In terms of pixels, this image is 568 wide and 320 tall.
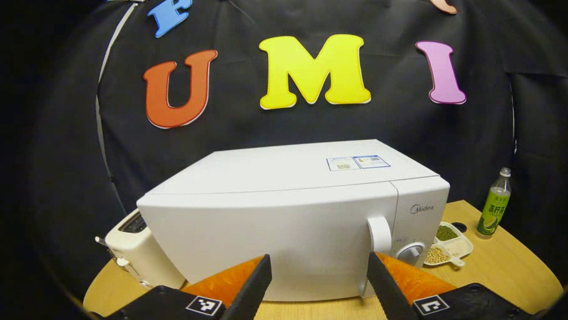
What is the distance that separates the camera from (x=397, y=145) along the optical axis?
1.893 ft

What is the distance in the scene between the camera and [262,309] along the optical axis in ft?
0.834

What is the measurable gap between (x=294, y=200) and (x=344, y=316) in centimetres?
25.4

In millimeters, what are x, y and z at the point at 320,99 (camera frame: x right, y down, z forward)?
(105, -214, 588)

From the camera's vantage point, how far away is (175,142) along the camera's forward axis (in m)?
0.617

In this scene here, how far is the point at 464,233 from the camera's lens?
0.309 m

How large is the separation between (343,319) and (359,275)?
109 mm

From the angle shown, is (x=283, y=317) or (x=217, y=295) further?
(x=283, y=317)

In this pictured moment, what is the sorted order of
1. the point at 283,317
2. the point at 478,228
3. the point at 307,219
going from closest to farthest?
the point at 307,219 → the point at 283,317 → the point at 478,228

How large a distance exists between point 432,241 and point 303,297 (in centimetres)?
21.8

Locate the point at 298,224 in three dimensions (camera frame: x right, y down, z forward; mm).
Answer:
(12, 74, 191)

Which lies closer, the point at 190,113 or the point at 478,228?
the point at 478,228

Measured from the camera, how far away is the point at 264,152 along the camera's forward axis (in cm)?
40.2

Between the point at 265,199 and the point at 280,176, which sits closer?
the point at 265,199

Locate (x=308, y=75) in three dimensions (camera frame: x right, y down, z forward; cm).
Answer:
(6.4, -30.0, 57.4)

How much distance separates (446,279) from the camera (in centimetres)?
21.7

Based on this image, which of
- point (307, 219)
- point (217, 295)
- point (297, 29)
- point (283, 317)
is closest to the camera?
point (217, 295)

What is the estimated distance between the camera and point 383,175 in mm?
209

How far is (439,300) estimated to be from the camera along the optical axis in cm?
4.7

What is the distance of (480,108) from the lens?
44.7 centimetres

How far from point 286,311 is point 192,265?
0.177 m

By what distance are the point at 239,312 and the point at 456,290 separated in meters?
0.111

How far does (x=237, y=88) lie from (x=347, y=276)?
2.036ft
